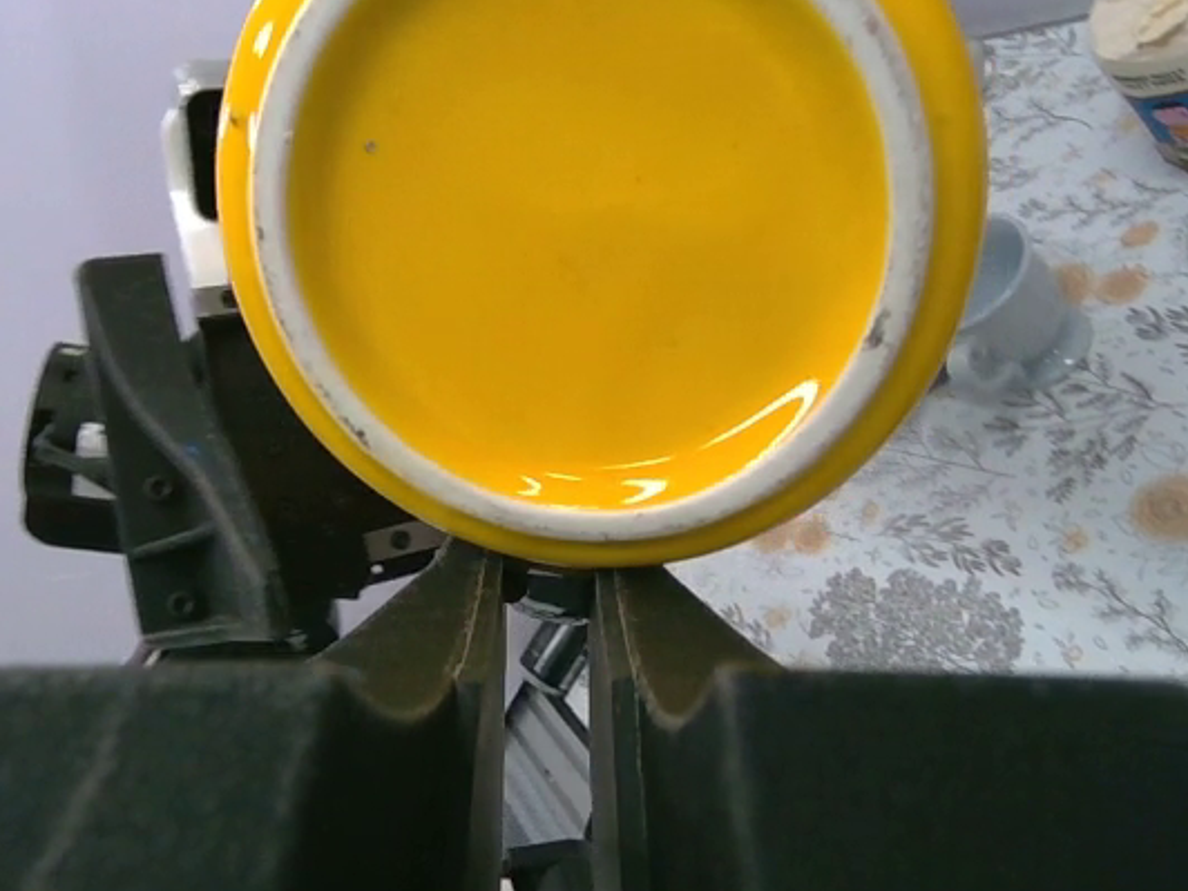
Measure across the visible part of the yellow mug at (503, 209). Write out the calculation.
True size ~ 7.7 cm
Edge pixels: (219, 209), (981, 209)
Size in the image = 981 - 219 = 762 px
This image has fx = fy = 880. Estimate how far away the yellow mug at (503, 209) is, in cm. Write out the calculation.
Distance = focal length * true size / size in the image = 880 * 7.7 / 762 = 8.9 cm
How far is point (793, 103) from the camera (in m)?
0.08
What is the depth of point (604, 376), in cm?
9.4
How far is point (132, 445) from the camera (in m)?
0.21
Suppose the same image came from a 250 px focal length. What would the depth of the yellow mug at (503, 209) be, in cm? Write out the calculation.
Distance = focal length * true size / size in the image = 250 * 7.7 / 762 = 2.5 cm
